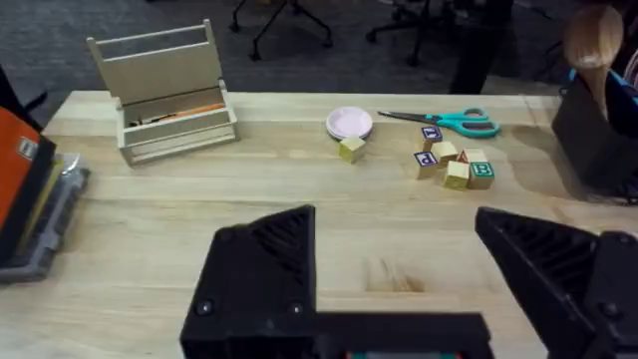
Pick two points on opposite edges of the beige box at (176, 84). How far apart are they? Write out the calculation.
True span ≈ 17.8 cm
Edge pixels: (119, 100), (221, 72)
Span in pixels = √((221 - 119)² + (100 - 72)²) = 106 px
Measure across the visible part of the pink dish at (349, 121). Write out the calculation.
True span ≈ 7.9 cm
Edge pixels: (326, 124), (370, 120)
Span in pixels = √((370 - 326)² + (124 - 120)²) = 44 px
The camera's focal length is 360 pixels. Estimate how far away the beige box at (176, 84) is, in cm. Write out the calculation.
Depth = focal length × true span / span in pixels = 360 × 17.8 / 106 = 60.5 cm
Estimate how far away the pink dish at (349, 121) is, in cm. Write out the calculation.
Depth = focal length × true span / span in pixels = 360 × 7.9 / 44 = 64.6 cm
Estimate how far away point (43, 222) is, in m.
0.47
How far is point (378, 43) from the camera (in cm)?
265.6
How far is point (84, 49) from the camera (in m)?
2.62
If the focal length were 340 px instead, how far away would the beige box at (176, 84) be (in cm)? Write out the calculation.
Depth = focal length × true span / span in pixels = 340 × 17.8 / 106 = 57.1 cm
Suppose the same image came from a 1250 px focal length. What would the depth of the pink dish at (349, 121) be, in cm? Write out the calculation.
Depth = focal length × true span / span in pixels = 1250 × 7.9 / 44 = 224.4 cm
